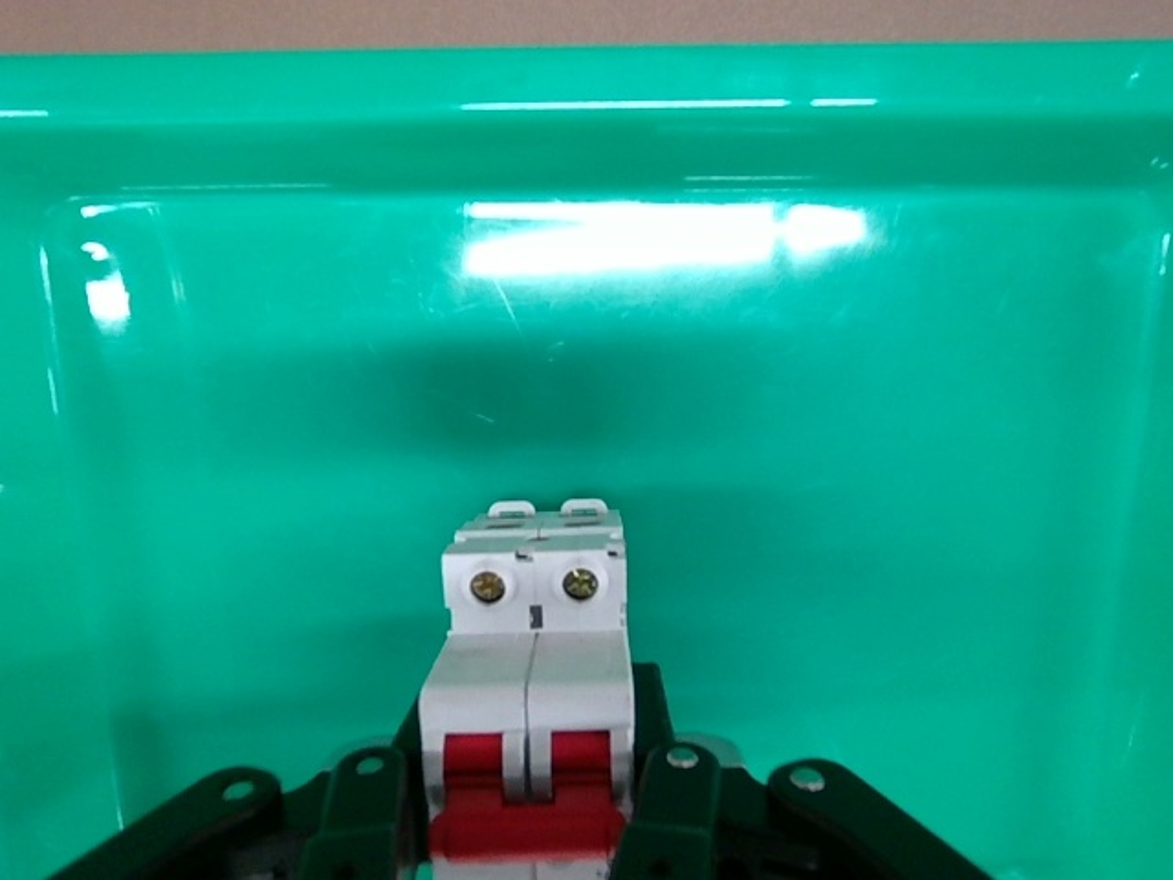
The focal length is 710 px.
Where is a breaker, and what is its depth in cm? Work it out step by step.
Location: (526, 697)
Endpoints: (422, 688), (633, 688)
Size in pixels = 633 - 422 = 211 px
Physical size ≈ 3.7 cm
Distance = focal length * physical size / size in pixels = 710 * 3.7 / 211 = 12.5 cm
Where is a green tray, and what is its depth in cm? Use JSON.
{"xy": [820, 307], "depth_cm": 18.1}
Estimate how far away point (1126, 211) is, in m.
0.17
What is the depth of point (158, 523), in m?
0.19
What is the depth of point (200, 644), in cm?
19.9
